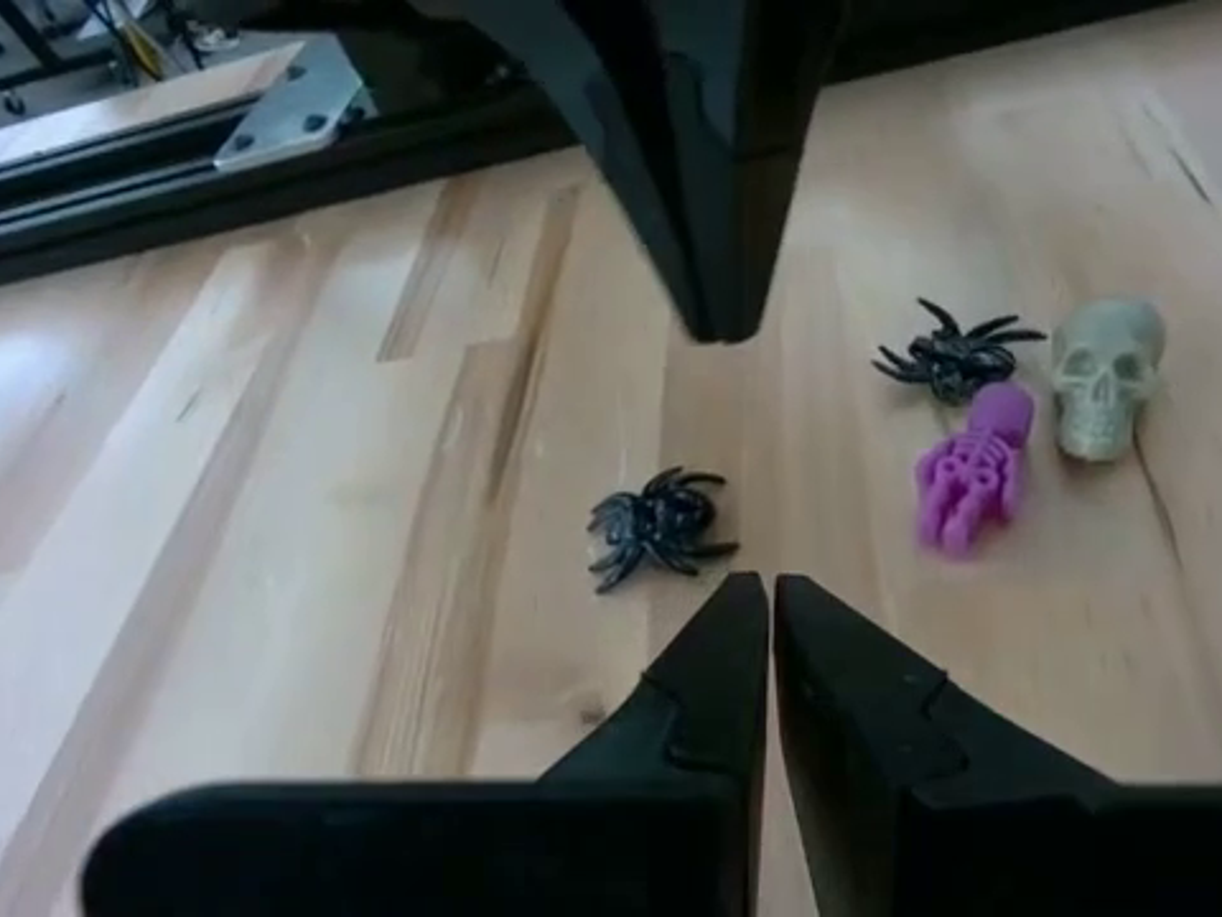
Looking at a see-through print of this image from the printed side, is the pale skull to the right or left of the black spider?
right
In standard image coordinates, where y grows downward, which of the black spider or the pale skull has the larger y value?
the black spider
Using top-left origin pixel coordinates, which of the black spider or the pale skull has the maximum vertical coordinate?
the black spider
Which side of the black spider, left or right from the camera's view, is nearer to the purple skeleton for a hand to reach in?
right
